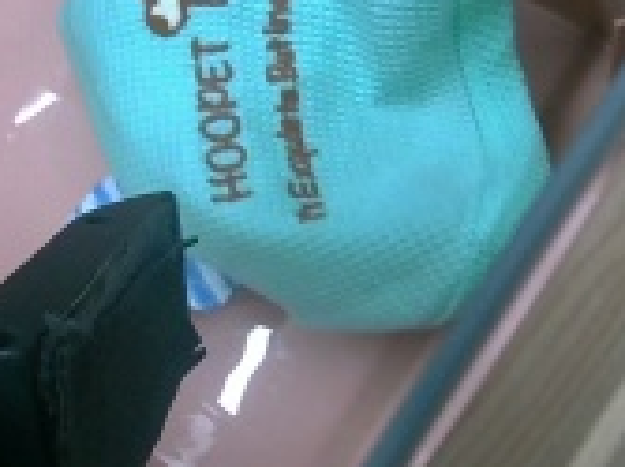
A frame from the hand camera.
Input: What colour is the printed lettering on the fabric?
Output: The lettering is brown.
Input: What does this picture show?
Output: A turquoise fabric item with brown printed lettering lies on a shiny pinkish surface, with a black gripper part at the left and a dark bluish edge at the right.
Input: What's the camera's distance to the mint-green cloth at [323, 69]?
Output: Approx. 18.2 cm.
